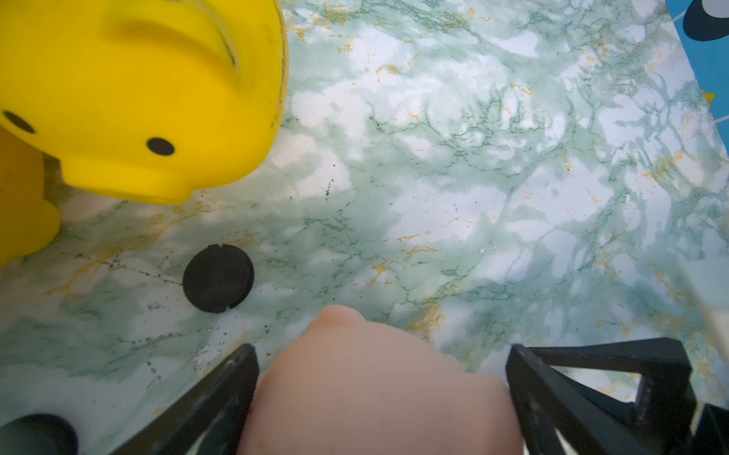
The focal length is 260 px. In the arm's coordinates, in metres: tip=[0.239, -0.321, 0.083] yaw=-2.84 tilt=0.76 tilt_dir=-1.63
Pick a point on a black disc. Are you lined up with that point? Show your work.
Black disc: at (218, 272)
Spot straight below the gripper: (339, 326)
Error right in the picture ≈ -0.070 m
Error up in the picture ≈ 0.031 m
Picture right, in the arm's axes = (cos(yaw), sin(yaw)) = (cos(-2.84), sin(-2.84)) = (-0.955, -0.297)
Picture up, in the arm's axes = (-sin(yaw), cos(yaw)) = (0.297, -0.955)
Move = error right * picture right + error up * picture up = -0.070 * (-0.955, -0.297) + 0.031 * (0.297, -0.955) = (0.076, -0.009) m
Target = tip + move = (0.239, -0.321) + (0.076, -0.009) = (0.315, -0.330) m
Length of the move = sqrt(0.076^2 + (-0.009)^2) = 0.077 m
Lined up (within 0.02 m)? 0.077 >= 0.02, so no
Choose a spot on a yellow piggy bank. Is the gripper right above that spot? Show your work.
Yellow piggy bank: at (142, 89)
Spot straight below the gripper: (339, 326)
Error right in the picture ≈ -0.077 m
Error up in the picture ≈ 0.077 m
Picture right, in the arm's axes = (cos(yaw), sin(yaw)) = (cos(-2.84), sin(-2.84)) = (-0.955, -0.297)
Picture up, in the arm's axes = (-sin(yaw), cos(yaw)) = (0.297, -0.955)
Move = error right * picture right + error up * picture up = -0.077 * (-0.955, -0.297) + 0.077 * (0.297, -0.955) = (0.096, -0.051) m
Target = tip + move = (0.239, -0.321) + (0.096, -0.051) = (0.335, -0.372) m
Length of the move = sqrt(0.096^2 + (-0.051)^2) = 0.109 m
Lined up (within 0.02 m)? 0.109 >= 0.02, so no
